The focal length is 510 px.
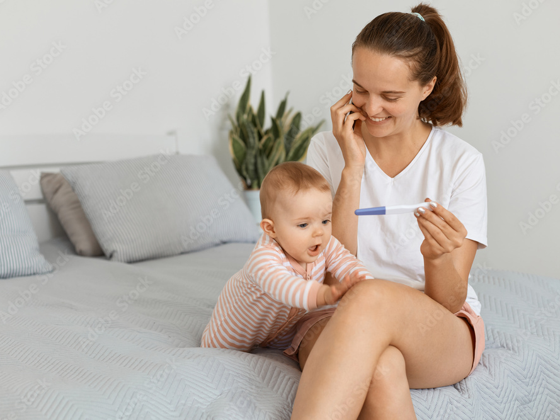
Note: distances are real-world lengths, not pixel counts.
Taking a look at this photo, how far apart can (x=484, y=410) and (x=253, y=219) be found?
1625 millimetres

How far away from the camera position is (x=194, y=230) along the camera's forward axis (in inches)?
90.0

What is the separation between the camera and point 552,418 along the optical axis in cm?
123

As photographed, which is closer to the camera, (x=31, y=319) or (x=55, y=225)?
(x=31, y=319)

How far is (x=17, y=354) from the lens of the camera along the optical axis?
3.89ft

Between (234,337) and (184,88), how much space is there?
213cm

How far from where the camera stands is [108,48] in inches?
104

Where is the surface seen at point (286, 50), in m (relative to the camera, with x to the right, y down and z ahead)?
(0.04, -1.05, 3.38)

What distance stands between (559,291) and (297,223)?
0.99m

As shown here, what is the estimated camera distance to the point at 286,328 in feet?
4.12

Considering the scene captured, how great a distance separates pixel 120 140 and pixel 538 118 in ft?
6.54

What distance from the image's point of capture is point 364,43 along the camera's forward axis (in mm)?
1268

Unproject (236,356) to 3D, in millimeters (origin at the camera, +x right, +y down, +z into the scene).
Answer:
(-94, 316, 1110)

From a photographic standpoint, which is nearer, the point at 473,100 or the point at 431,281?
the point at 431,281

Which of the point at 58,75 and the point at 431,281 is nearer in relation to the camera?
the point at 431,281

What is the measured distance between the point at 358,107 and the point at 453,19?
1352 mm

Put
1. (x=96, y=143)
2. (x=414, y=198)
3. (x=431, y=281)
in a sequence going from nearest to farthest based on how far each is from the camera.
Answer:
1. (x=431, y=281)
2. (x=414, y=198)
3. (x=96, y=143)

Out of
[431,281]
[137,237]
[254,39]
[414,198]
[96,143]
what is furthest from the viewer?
[254,39]

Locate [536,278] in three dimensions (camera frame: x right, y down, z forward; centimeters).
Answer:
(84, 23, 170)

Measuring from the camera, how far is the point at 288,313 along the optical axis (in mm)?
1182

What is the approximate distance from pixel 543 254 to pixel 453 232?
151 cm

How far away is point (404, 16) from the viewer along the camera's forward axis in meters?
1.28

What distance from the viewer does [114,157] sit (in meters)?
2.63
